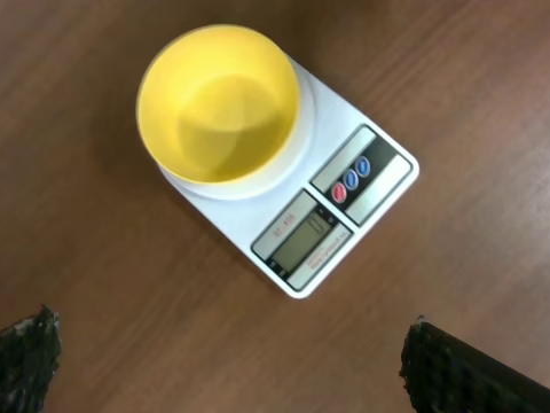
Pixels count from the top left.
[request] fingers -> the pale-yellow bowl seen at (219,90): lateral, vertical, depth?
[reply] left by 1.4 cm, then up by 2.3 cm, then forward by 25.3 cm
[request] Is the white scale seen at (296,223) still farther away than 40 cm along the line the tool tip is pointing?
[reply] no
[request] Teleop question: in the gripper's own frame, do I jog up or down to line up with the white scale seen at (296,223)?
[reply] down
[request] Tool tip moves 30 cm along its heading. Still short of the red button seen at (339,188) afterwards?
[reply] no
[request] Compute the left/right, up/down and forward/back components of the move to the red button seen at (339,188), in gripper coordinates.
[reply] right by 8.5 cm, then down by 4.9 cm, then forward by 21.2 cm
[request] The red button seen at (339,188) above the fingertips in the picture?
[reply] yes
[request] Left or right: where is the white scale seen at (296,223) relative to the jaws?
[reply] right
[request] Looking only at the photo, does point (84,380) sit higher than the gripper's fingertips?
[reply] no
